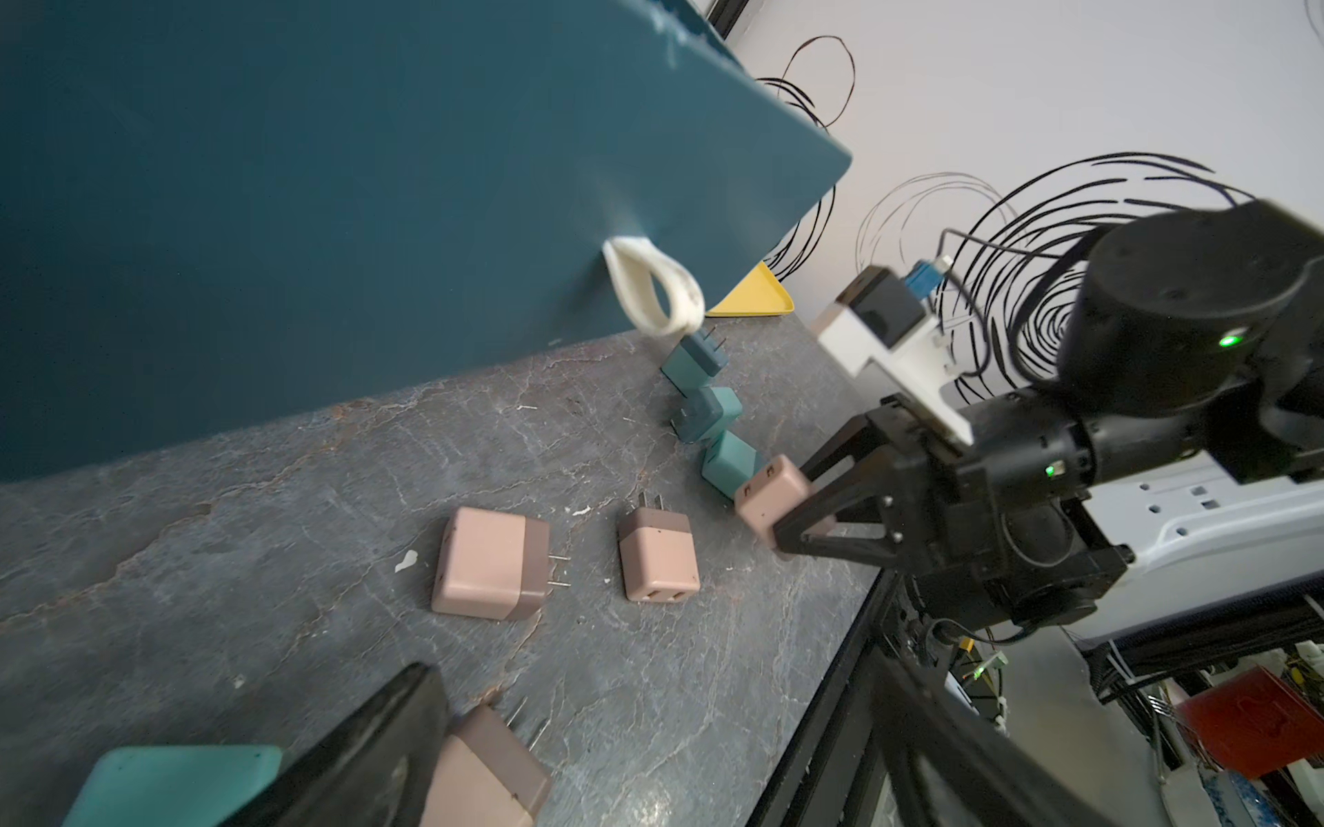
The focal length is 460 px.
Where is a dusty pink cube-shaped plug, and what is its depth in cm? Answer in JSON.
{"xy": [659, 564], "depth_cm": 26.0}
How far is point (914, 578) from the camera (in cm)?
43.0
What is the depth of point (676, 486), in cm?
34.3
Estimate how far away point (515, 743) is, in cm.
17.4
